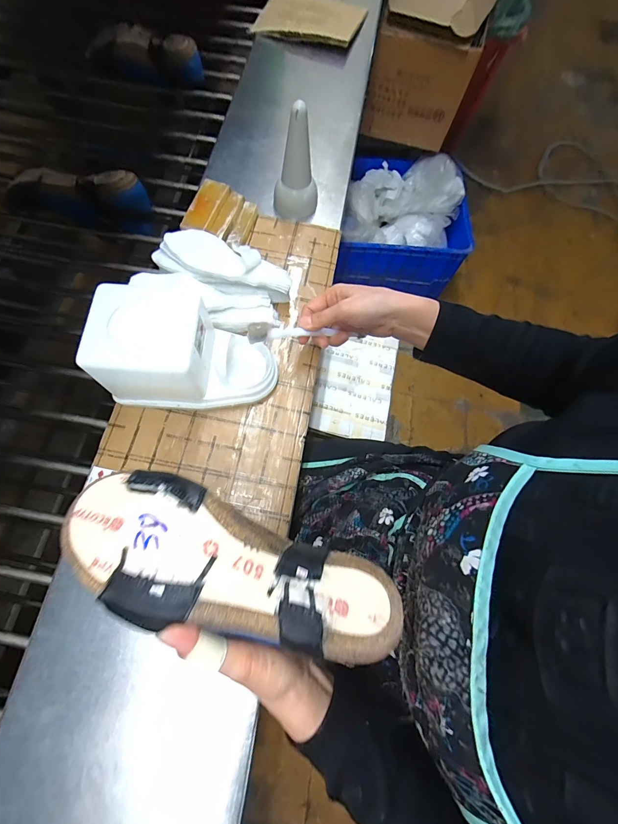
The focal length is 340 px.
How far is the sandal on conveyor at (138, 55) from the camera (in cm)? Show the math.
Endpoints: (88, 46), (203, 71)
True size ~ 23.1 cm
Size in the image = sqrt((203 - 88)**2 + (71 - 46)**2) = 118 px
Depth = focal length * true size / size in the image = 340 * 23.1 / 118 = 66.6 cm
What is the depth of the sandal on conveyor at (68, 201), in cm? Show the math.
Endpoints: (7, 186), (152, 207)
True size ~ 23.5 cm
Size in the image = sqrt((152 - 7)**2 + (207 - 186)**2) = 147 px
Depth = focal length * true size / size in the image = 340 * 23.5 / 147 = 54.4 cm
